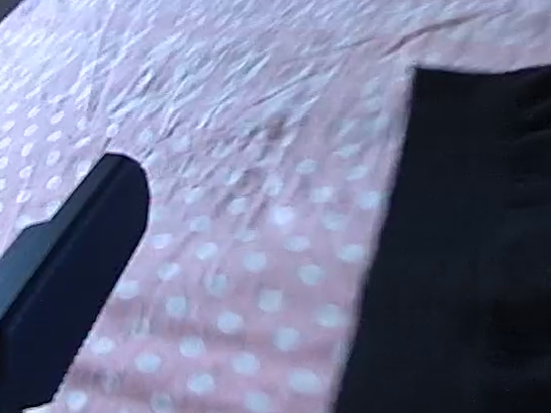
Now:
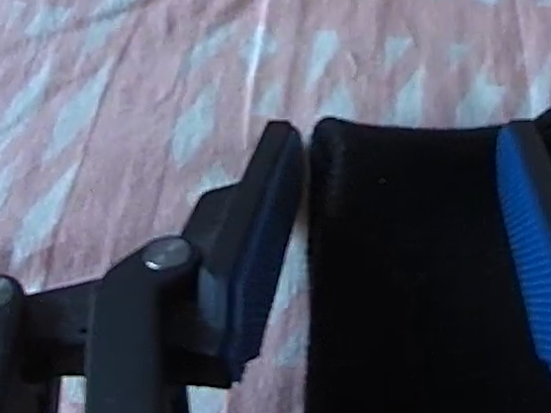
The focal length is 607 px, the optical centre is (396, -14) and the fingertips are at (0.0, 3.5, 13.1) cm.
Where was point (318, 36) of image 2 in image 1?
[429, 56]
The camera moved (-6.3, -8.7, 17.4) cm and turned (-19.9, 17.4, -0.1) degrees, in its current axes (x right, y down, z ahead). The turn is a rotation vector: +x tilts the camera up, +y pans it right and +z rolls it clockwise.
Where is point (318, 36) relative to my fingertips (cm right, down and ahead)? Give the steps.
In image 1: (429, 56)
Lens distortion: small
Without the rotation = (429, 56) rotated by (19.9, -17.4, 0.1) degrees = (238, -161)
Parallax in y = -161 - 36 = -197 px
Pixels from centre = -161 - (-14) = -147 px
Depth = (focal length · move down - pixels from centre · move ahead) / parallax = (607 · (-8.7) - (-147) · 17.4) / (-197) = (-5280.9 - (-2557.8)) / (-197) = -2723.1 / (-197) = 13.8 cm
Right of the camera = (x - centre x) · depth / focal length = (318 - 396) · 13.8 / 607 = -1.8 cm
Down from the camera = (y - centre y) · depth / focal length = (36 - (-14)) · 13.8 / 607 = 1.1 cm
From the fingertips = (right, down, depth) - fingertips = (-1.8, 1.1, 13.8) - (0.0, 3.5, 13.1) = (-1.8, -2.4, 0.7) cm
Between the fingers? no
